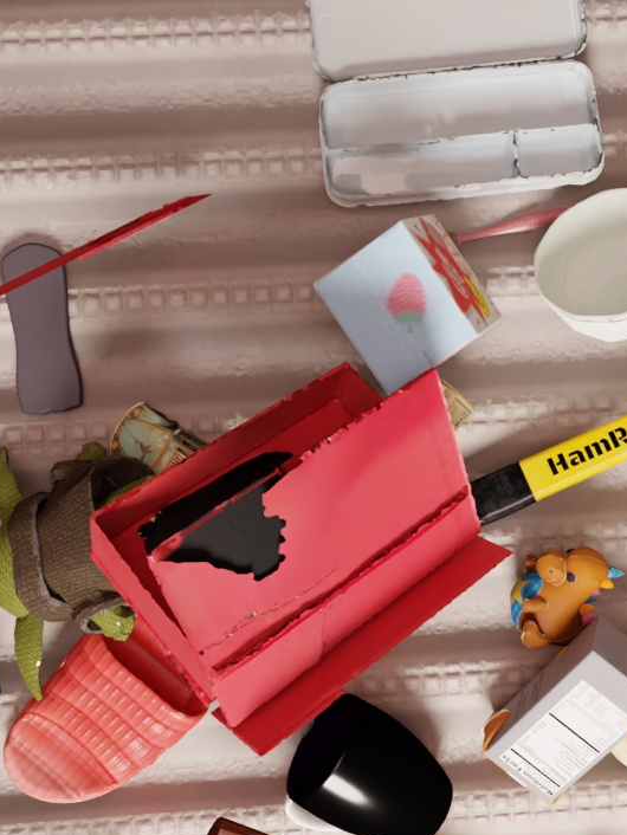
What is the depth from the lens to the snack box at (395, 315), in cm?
75.2
